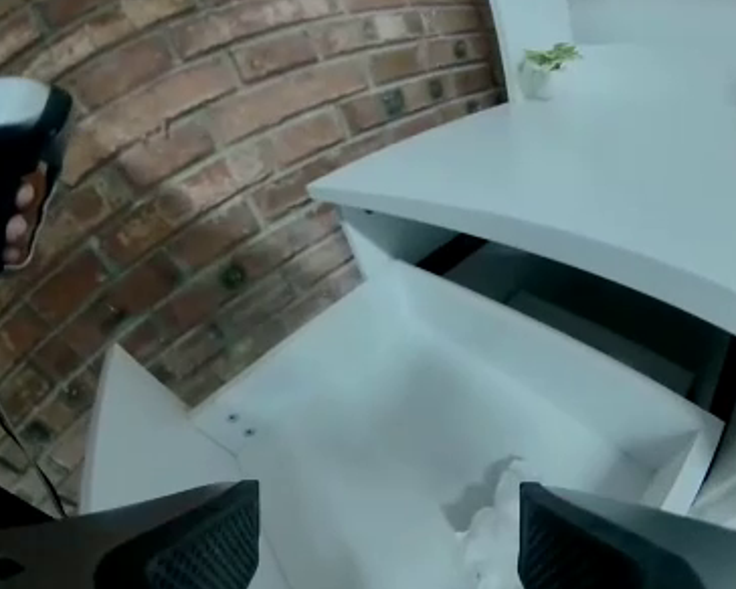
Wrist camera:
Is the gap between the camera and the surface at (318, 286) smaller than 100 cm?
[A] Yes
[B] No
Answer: A
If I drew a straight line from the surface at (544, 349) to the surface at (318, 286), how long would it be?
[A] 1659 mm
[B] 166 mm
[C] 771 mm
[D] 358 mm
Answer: D
